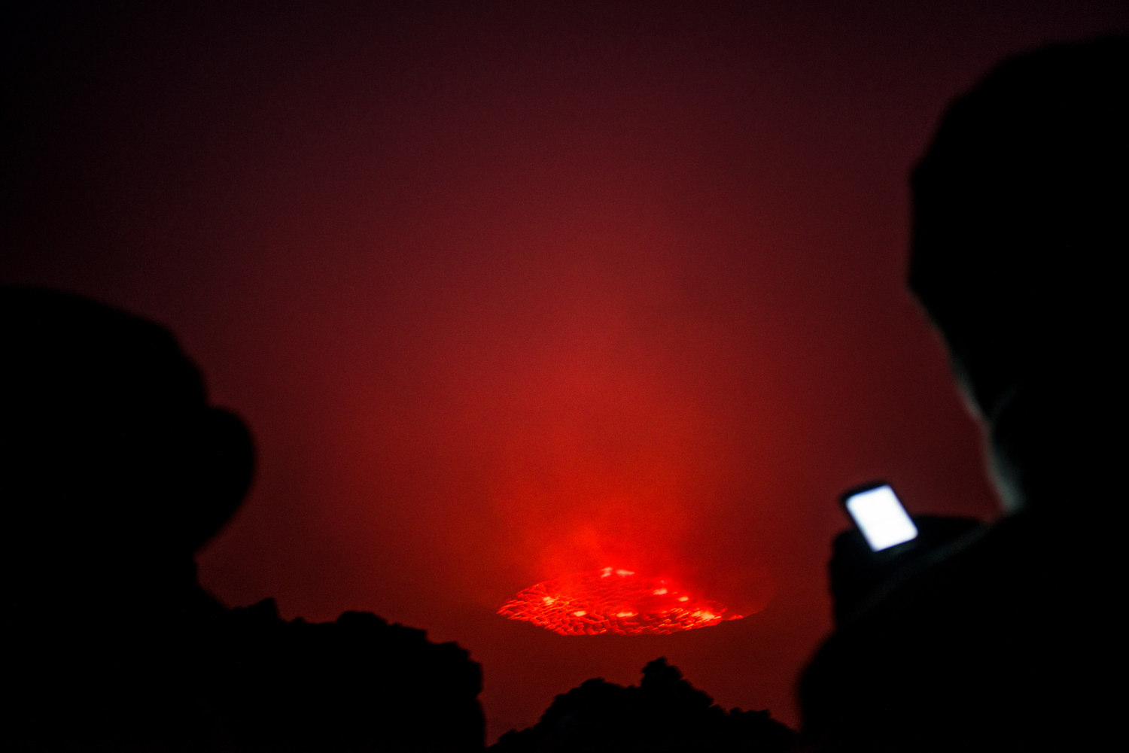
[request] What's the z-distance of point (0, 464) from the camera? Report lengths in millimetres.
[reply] Roughly 582 millimetres
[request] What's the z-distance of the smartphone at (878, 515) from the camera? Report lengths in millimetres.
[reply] Roughly 707 millimetres
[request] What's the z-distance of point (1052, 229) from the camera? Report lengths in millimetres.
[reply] Roughly 398 millimetres
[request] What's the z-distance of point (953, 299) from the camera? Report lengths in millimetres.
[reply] Roughly 441 millimetres
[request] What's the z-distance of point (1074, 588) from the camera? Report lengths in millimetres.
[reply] Roughly 332 millimetres
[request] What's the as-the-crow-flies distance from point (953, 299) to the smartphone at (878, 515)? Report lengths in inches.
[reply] Roughly 13.5 inches
